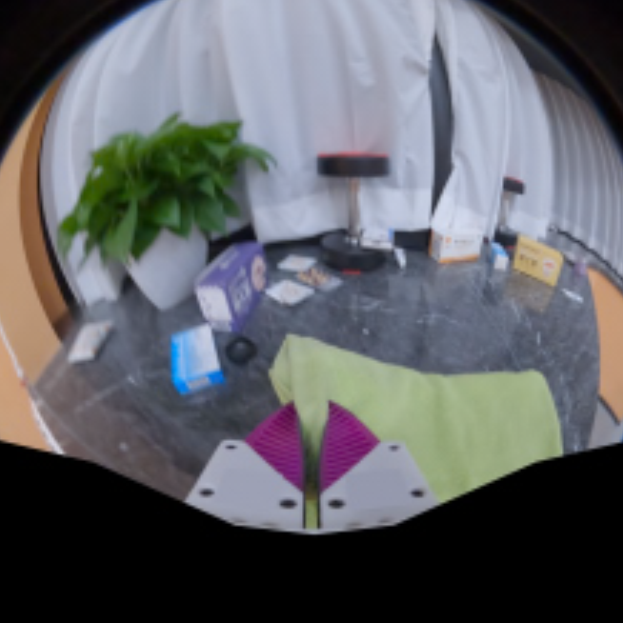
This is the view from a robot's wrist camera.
### I need the actual distance from the purple box at (232,281) to the dark marbled table at (167,418), not the on-screen one.
1) 23.5 centimeters
2) 16.7 centimeters
3) 33.0 centimeters
1)

### Find the depth of the small blue-and-white box at (195,358).
1) 33.1 centimeters
2) 15.7 centimeters
1)

### Work out how far the purple box at (232,281) is from the camera's viewpoint.
1) 38.8 centimeters
2) 57.9 centimeters
1)

### which one closer to camera, the dark marbled table at (167,418) or the potted green plant at (161,190)?
1) the potted green plant
2) the dark marbled table
2)

### which of pixel (487,267) and pixel (401,341) does the camera see from farther away
1) pixel (487,267)
2) pixel (401,341)
1)

### Pixel (227,130) and the potted green plant at (161,190): distance?
1) 32.5 centimeters
2) 17.7 centimeters
2)

